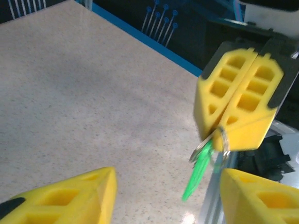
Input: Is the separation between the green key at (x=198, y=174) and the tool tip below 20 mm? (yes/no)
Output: no
